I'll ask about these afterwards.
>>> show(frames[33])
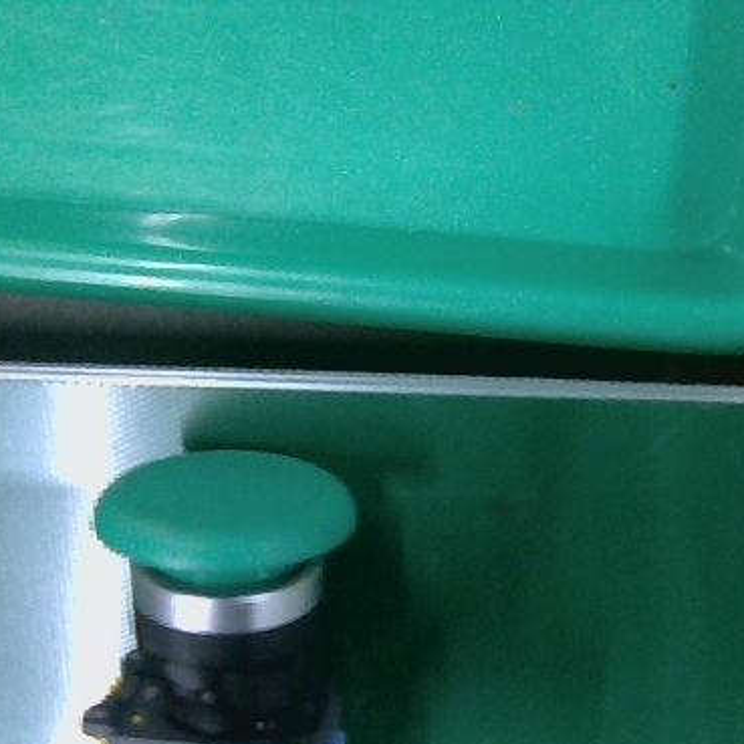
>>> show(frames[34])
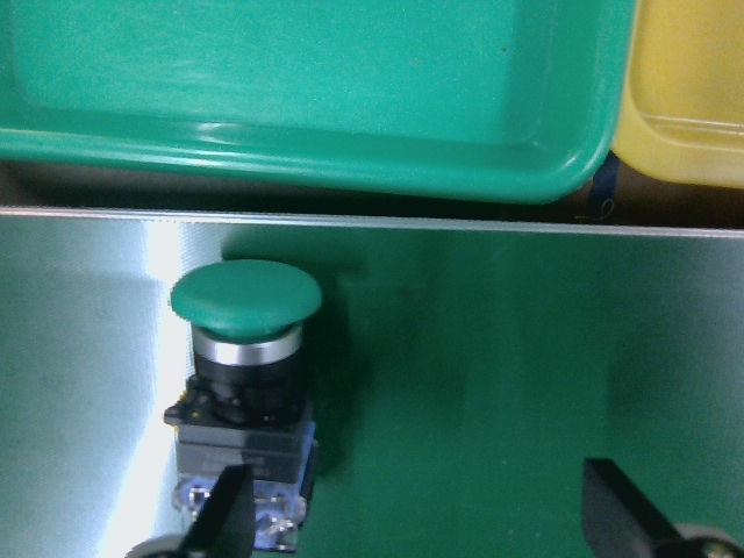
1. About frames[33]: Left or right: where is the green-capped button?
Left
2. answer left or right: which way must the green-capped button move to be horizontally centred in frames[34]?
Right
